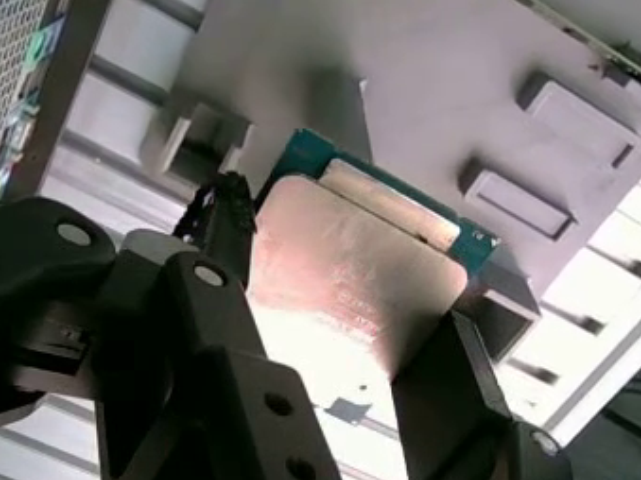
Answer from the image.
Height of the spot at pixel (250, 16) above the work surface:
0.000 m
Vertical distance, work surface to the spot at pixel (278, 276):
0.218 m
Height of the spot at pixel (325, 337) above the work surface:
0.221 m
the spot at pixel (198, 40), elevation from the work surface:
0.000 m
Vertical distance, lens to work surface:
0.351 m
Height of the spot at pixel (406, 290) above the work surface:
0.220 m
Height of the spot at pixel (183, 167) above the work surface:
0.031 m
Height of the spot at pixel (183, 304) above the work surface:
0.261 m
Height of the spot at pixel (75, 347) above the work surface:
0.257 m
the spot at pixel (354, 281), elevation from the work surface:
0.221 m
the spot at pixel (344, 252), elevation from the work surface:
0.220 m
